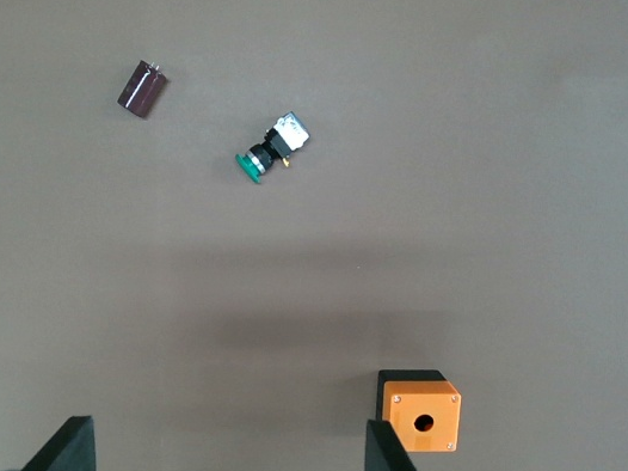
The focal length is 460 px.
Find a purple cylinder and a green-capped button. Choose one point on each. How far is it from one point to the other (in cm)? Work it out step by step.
Purple cylinder: at (142, 87), depth ≈ 48.1 cm
Green-capped button: at (271, 151), depth ≈ 49.4 cm
Offset in the image plane ≈ 14.9 cm
Depth offset = 49.4 - 48.1 = 1.3 cm
Total distance = √(offset in the image plane² + depth offset²) = √(14.9² + 1.3²) = 15.0 cm
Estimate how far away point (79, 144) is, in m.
0.515
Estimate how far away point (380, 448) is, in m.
0.129
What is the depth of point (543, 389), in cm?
56.8
